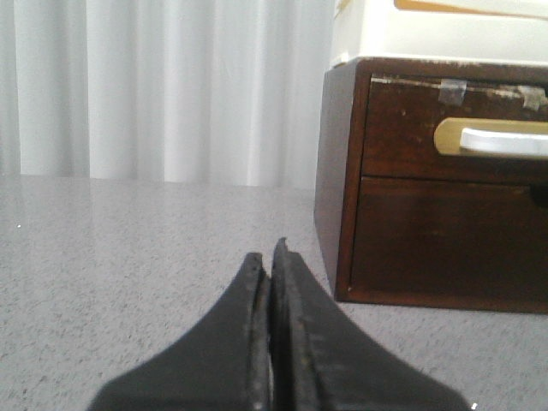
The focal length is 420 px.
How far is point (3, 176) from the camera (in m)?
0.798
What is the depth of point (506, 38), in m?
0.330
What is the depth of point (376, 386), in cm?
5.8
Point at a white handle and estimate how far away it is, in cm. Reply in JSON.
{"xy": [497, 143], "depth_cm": 31.2}
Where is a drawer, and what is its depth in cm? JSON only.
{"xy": [438, 243], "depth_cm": 36.1}
